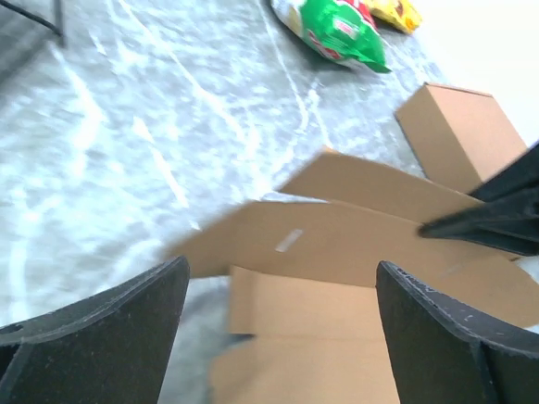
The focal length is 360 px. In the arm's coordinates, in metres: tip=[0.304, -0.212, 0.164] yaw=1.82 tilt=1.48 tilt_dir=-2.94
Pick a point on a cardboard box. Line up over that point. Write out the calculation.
Cardboard box: pixel (461, 136)
Where the gripper would land: (195, 352)
Gap right in the picture: about 0.281 m
Gap up in the picture: about 0.290 m
Picture right, in the arm's axes = (cos(yaw), sin(yaw)) = (cos(1.82), sin(1.82)) = (-0.247, 0.969)
Picture up, in the arm's axes = (-sin(yaw), cos(yaw)) = (-0.969, -0.247)
Move = gap right * picture right + gap up * picture up = 0.281 * (-0.247, 0.969) + 0.290 * (-0.969, -0.247) = (-0.350, 0.201) m
Target = tip + move = (0.304, -0.212) + (-0.350, 0.201) = (-0.046, -0.011) m
Length of the move = sqrt((-0.350)^2 + 0.201^2) = 0.404 m
Lined up to begin with (within 0.02 m)? 0.404 >= 0.02, so no
